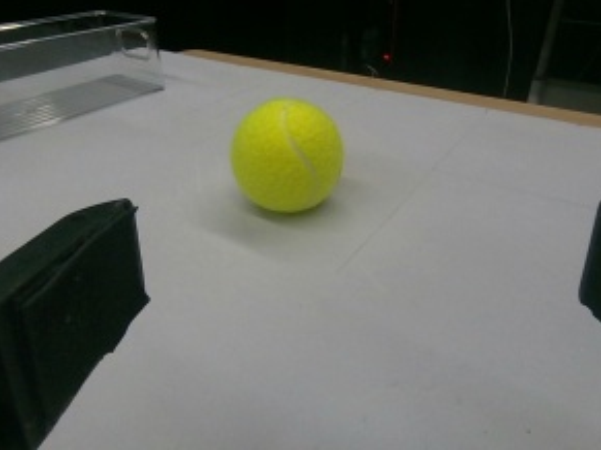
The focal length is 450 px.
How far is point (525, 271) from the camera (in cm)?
22.8
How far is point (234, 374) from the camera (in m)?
0.175
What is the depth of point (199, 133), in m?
0.382
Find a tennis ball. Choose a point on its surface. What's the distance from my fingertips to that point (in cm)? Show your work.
Where the fingertips would meet: pixel (358, 236), depth ≈ 11.2 cm
Tennis ball: pixel (286, 151), depth ≈ 23.3 cm
Forward = object depth − fingertip depth = 23.3 − 11.2 = 12.1 cm
Right of the fingertips ≈ -2.8 cm
Down from the fingertips ≈ -3.5 cm
Distance = √(forward² + right² + down²) = √(12.1² + (-2.8)² + (-3.5)²) = 12.9 cm
